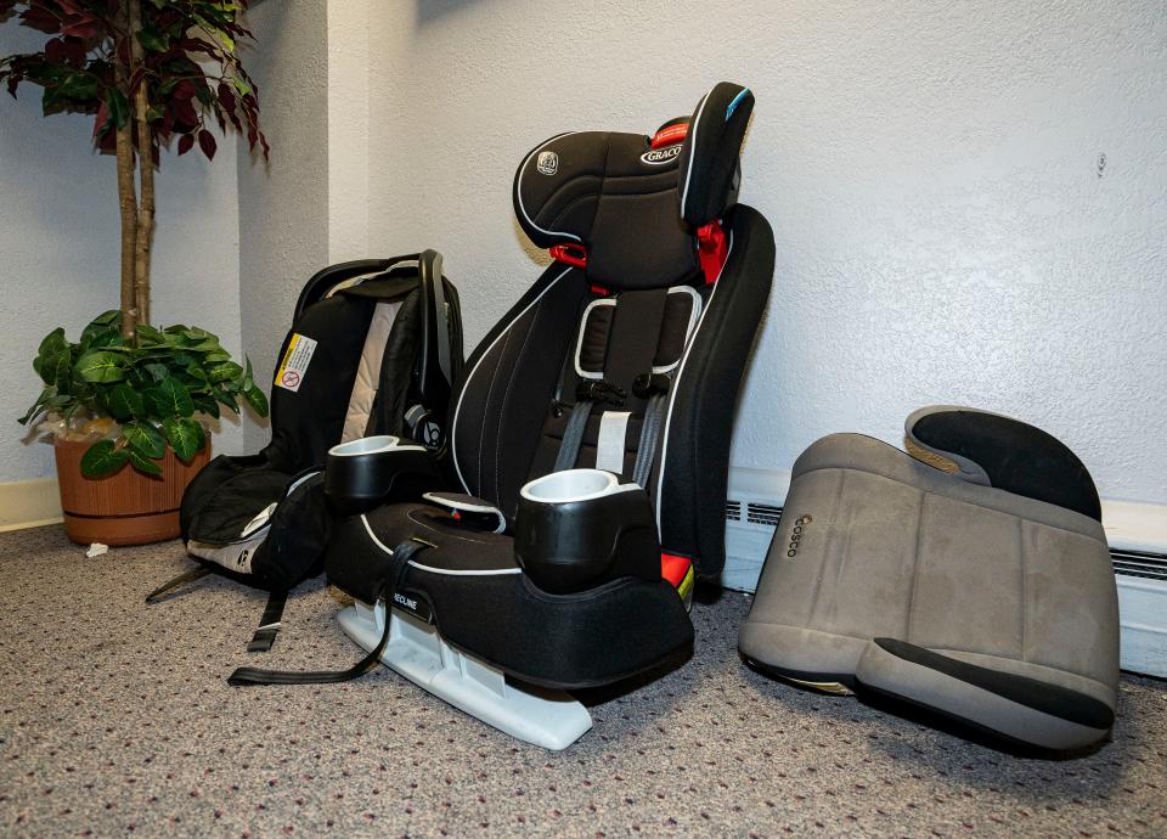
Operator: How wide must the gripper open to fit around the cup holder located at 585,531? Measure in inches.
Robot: 4.8 inches
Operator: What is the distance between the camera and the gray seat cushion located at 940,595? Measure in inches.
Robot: 34.9 inches
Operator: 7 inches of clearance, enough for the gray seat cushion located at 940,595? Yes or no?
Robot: No
